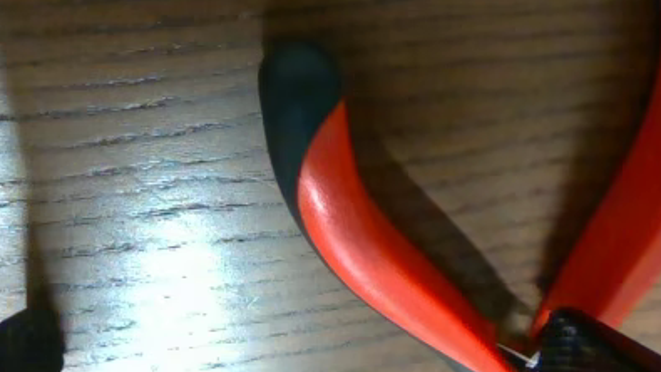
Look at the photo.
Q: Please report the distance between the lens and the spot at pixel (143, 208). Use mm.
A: 86
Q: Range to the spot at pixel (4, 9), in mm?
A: 68
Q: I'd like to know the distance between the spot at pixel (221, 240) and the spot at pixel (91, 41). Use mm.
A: 38
